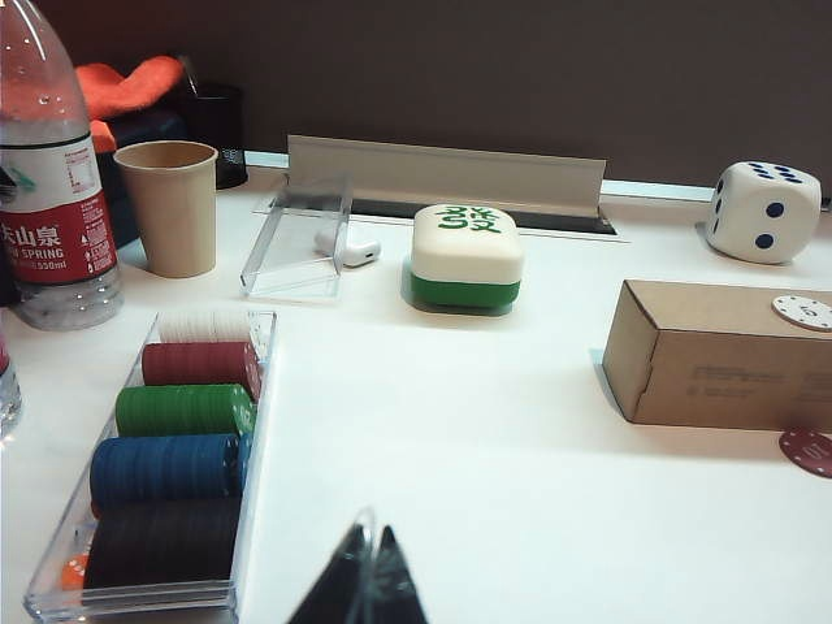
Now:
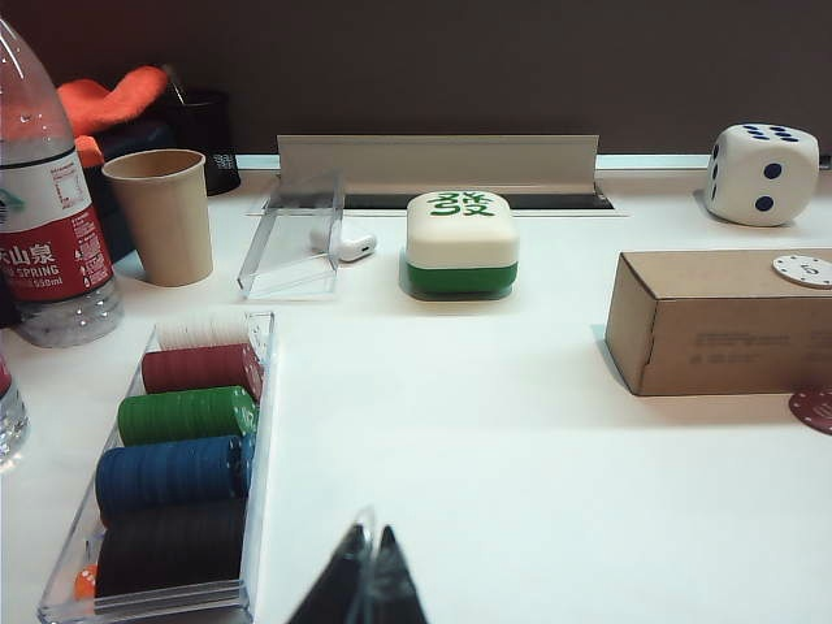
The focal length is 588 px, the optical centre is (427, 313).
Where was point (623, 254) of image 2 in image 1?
[626, 281]
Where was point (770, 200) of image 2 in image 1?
[770, 238]
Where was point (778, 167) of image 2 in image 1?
[780, 206]
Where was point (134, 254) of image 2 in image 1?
[137, 242]
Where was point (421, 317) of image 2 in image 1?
[422, 328]
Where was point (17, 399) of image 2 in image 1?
[13, 381]
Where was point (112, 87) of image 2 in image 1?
[127, 74]
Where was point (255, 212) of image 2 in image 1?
[261, 210]
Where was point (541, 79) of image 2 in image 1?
[553, 101]
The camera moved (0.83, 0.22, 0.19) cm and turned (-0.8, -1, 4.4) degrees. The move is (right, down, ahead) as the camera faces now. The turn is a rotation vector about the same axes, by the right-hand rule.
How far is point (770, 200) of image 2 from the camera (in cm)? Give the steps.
Match in image 1: (770, 238)
Lens distortion: small
Without the rotation = (770, 238) rotated by (0.8, 1, -4.4) degrees = (777, 202)
Shift in x = 777 - 770 = 7 px, too small to triangulate
Depth ≈ 56.6 cm
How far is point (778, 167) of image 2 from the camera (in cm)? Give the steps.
Match in image 1: (780, 206)
Lens distortion: small
Without the rotation = (780, 206) rotated by (0.8, 1, -4.4) degrees = (785, 169)
Shift in x = 785 - 778 = 7 px, too small to triangulate
Depth ≈ 54.9 cm
